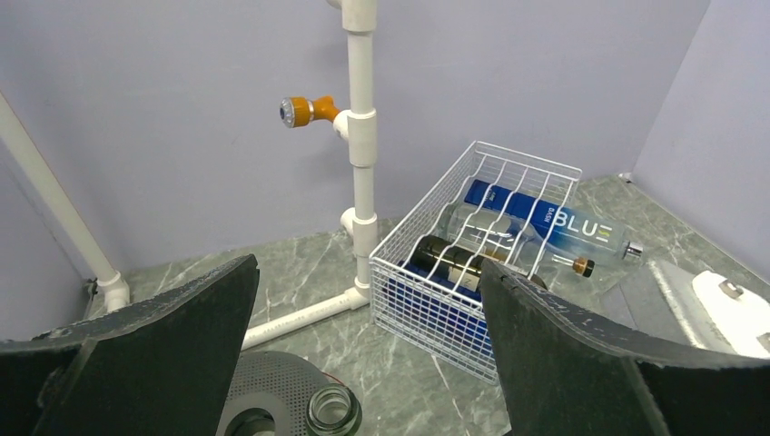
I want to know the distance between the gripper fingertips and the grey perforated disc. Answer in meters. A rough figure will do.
approx. 0.39 metres
